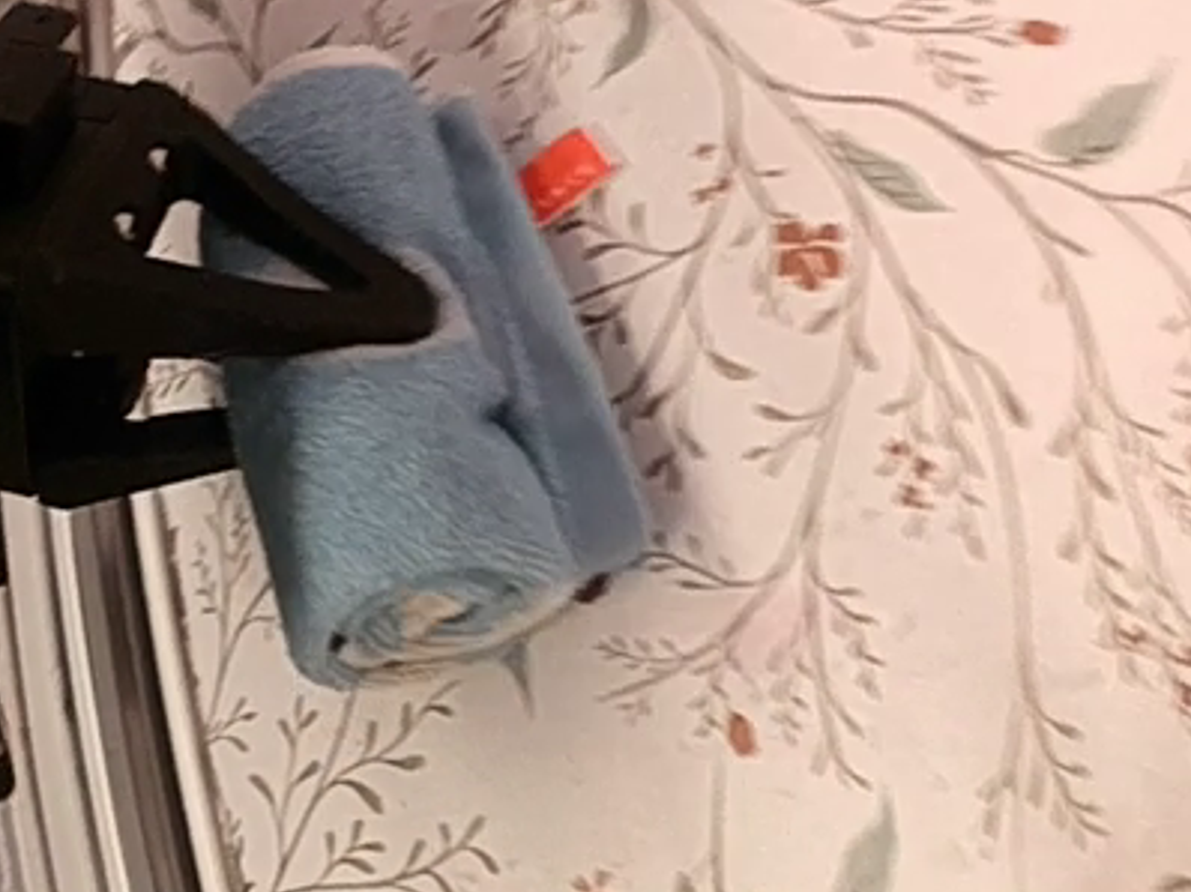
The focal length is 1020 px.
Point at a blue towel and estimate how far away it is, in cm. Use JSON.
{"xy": [444, 486], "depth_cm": 17.3}
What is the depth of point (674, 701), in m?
0.190
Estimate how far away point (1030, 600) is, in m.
0.154
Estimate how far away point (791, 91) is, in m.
0.188
